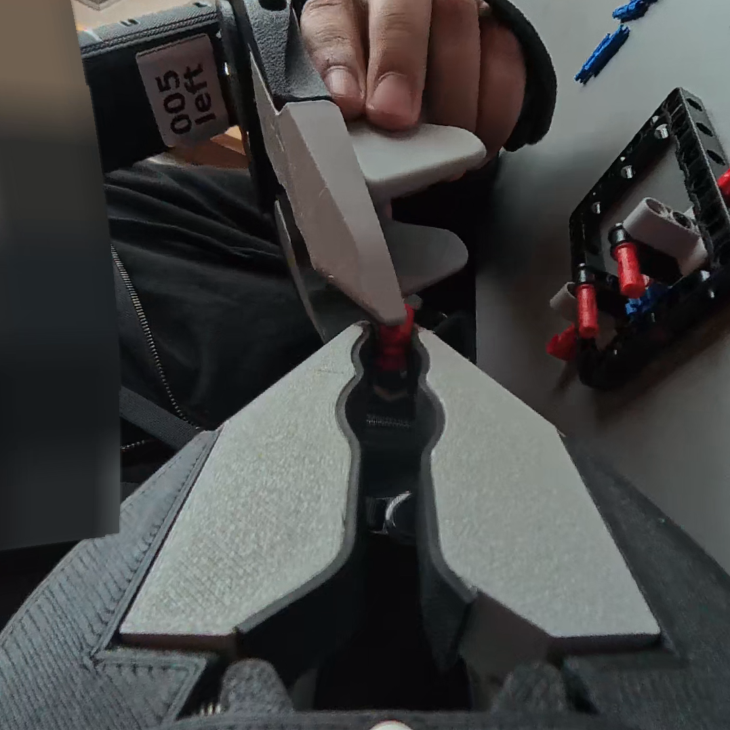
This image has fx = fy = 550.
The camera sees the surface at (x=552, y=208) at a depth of 25 centimetres.
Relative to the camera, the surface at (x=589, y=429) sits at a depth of 16 centimetres.
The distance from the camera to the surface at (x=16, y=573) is 26 centimetres.
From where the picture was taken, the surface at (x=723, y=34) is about 17 centimetres away.
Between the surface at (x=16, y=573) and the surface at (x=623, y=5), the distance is 39 centimetres.
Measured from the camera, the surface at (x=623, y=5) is 26 centimetres away.
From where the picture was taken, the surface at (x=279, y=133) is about 14 centimetres away.
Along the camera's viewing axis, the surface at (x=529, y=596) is 7 centimetres out.
